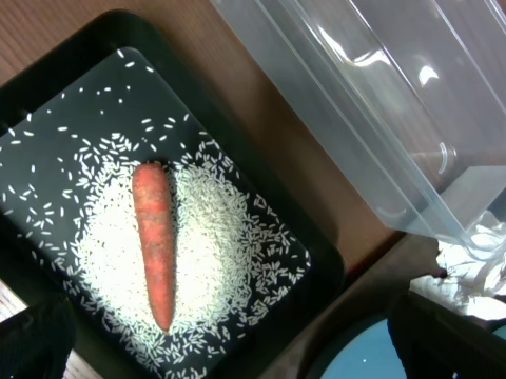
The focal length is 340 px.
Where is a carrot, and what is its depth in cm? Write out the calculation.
Location: (150, 182)
Edge pixels: (149, 165), (161, 329)
Size in pixels = sqrt((161 - 149)**2 + (329 - 165)**2) = 164 px
True size ~ 12.7 cm
Depth = focal length * true size / size in pixels = 340 * 12.7 / 164 = 26.3 cm
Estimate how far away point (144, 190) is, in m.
0.253
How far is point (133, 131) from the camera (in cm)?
27.4
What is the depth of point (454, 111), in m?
0.315
